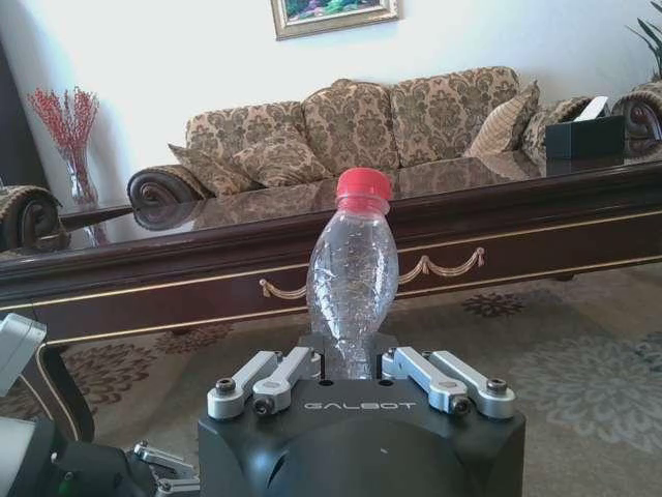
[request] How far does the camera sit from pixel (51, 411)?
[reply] About 91.9cm.
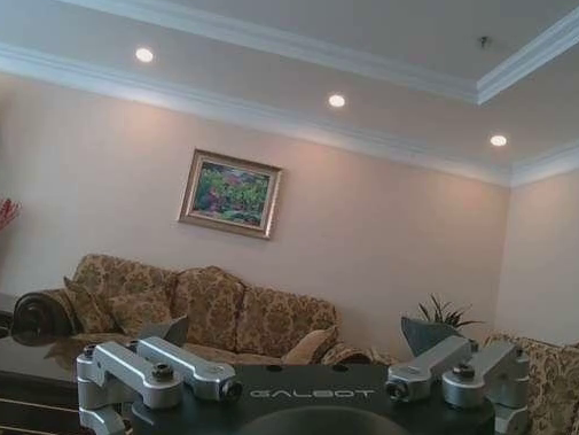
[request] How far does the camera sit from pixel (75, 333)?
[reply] About 276.0cm.
